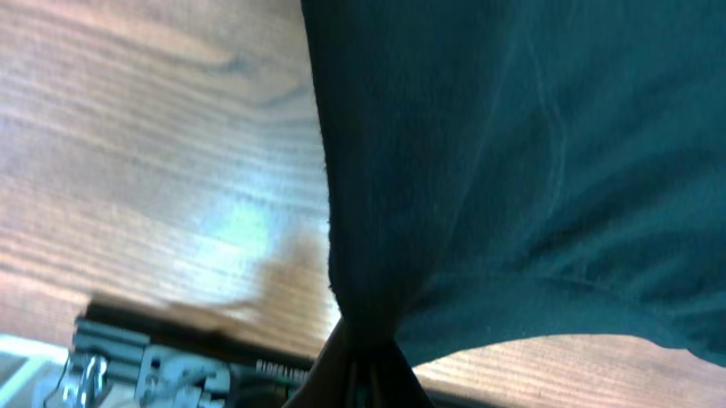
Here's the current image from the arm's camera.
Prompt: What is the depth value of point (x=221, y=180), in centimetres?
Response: approx. 23.4cm

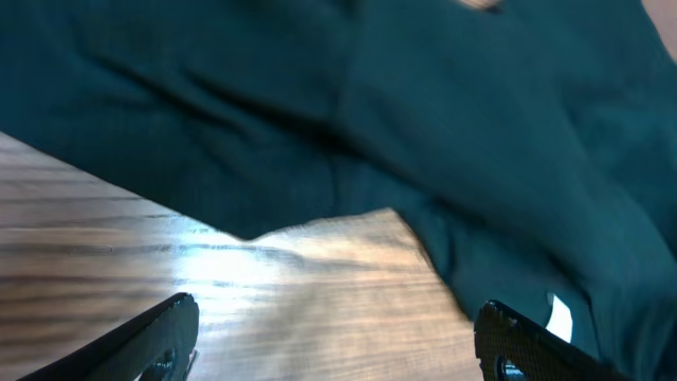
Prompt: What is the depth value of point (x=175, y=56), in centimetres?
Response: approx. 12.6cm

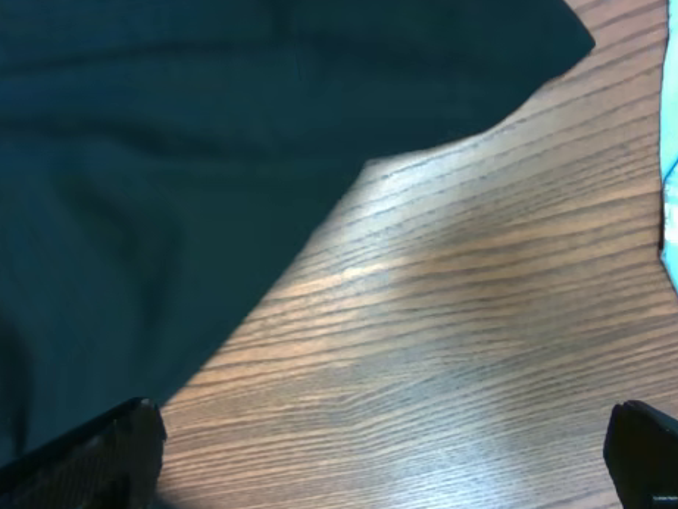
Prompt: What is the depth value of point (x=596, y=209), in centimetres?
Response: approx. 23.9cm

